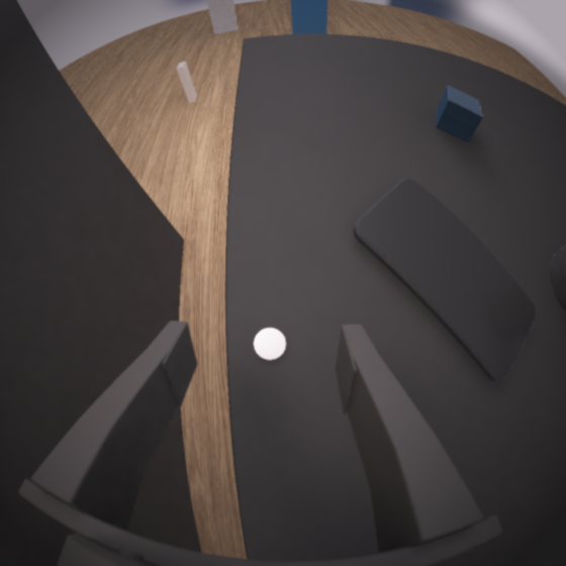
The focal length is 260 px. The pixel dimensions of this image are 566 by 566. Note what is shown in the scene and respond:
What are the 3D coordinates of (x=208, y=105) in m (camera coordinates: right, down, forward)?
(-0.425, -1.016, 1.232)

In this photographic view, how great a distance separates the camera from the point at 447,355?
14.1cm

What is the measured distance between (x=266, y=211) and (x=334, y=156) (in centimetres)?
7.5

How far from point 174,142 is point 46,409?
4.250 ft

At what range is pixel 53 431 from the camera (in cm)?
25.9

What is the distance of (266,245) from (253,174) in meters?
0.06

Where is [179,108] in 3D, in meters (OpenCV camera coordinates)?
(-0.619, -1.041, 1.251)

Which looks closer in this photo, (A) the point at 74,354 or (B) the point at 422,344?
(B) the point at 422,344

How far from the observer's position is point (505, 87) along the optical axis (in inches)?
9.90

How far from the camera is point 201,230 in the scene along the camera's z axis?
963 mm

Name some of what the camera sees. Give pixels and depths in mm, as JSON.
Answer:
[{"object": "cube", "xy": [458, 113], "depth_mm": 174}, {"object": "coin", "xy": [270, 344], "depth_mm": 148}]

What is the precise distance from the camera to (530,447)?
11.0 centimetres

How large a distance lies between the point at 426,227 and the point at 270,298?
0.379 feet

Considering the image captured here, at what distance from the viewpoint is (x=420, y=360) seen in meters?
0.14

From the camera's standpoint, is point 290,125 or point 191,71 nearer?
point 290,125

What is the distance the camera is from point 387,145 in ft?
0.64

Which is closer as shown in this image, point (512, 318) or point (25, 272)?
point (512, 318)

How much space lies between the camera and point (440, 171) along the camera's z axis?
0.18 m
